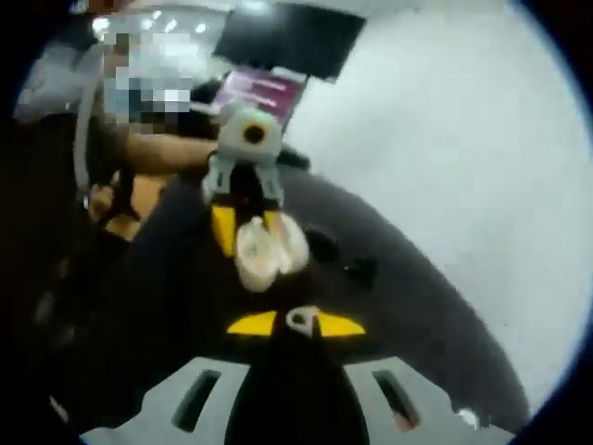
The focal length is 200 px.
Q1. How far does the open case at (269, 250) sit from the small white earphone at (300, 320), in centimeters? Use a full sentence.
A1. The vector from the small white earphone at (300, 320) to the open case at (269, 250) has a length of 5.4 centimeters.

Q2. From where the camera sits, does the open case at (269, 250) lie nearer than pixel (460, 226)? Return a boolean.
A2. true

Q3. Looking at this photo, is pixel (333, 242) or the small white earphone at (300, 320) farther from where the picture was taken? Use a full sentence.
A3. Of pixel (333, 242) and the small white earphone at (300, 320), the one sitting further away is pixel (333, 242).

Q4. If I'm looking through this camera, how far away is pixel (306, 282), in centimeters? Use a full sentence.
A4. The estimated depth of pixel (306, 282) from the camera is 19.0 centimeters.

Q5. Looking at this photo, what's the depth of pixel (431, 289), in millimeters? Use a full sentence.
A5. Pixel (431, 289) appears at a camera distance of 318 millimeters.

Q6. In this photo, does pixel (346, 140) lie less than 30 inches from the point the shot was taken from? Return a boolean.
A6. false

